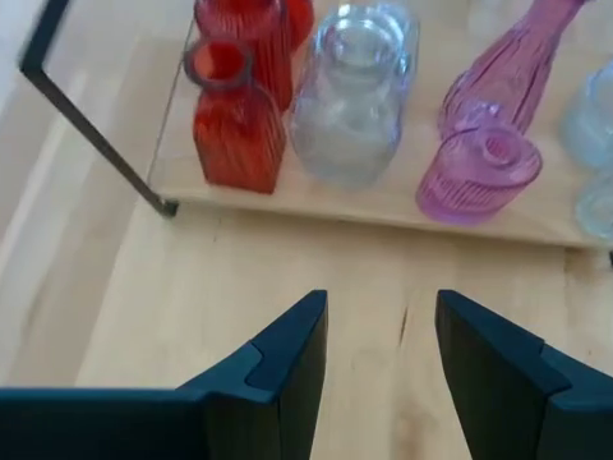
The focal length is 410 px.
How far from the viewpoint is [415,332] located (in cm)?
32.8

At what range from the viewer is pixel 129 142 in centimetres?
38.7

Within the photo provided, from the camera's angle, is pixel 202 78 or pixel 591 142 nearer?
pixel 202 78

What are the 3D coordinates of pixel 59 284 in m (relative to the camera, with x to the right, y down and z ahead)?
(-0.196, 0.043, 0.344)

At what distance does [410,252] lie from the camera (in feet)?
1.151

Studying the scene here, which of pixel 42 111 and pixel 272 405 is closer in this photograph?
pixel 272 405

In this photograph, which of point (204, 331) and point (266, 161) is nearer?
point (266, 161)

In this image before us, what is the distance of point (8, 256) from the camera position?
0.353 meters

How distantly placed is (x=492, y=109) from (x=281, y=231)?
19.1 centimetres

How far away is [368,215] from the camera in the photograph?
314 mm

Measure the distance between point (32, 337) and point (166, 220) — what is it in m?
0.132

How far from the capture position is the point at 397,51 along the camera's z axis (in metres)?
0.212

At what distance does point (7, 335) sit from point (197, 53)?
0.265 metres

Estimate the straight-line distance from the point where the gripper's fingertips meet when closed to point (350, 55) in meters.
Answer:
0.151

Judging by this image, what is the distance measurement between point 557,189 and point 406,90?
174 millimetres

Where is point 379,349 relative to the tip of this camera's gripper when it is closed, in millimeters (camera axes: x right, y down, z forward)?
(39, 75, 217)

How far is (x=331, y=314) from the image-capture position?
33.4cm

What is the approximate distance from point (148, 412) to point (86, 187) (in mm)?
383

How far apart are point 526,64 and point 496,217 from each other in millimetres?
114

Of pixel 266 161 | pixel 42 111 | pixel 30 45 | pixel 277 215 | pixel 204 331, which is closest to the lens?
pixel 30 45

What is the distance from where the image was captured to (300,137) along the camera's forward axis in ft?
0.823

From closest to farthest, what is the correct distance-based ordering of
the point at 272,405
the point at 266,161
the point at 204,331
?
the point at 272,405
the point at 266,161
the point at 204,331

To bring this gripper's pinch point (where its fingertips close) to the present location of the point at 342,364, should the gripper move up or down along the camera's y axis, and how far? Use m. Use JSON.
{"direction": "down", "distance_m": 0.085}

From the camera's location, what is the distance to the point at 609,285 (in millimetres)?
340

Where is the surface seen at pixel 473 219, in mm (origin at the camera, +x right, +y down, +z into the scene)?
(124, -8, 298)

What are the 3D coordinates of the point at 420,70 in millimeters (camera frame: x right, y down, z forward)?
(101, -141, 359)

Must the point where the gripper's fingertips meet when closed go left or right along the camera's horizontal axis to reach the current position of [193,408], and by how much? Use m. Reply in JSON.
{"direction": "left", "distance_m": 0.029}
